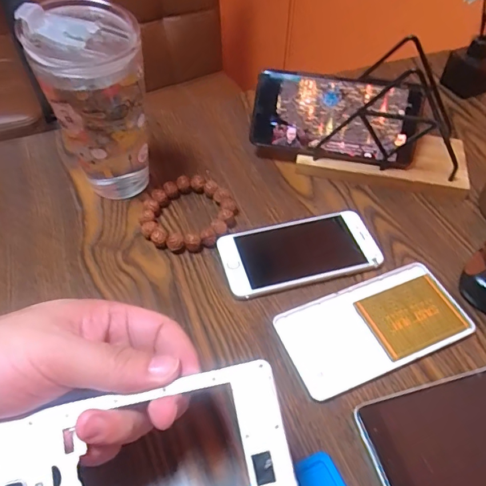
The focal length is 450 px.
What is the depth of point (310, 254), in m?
0.39
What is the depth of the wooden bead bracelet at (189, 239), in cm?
41.3
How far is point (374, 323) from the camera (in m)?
0.35
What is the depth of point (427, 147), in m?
0.39
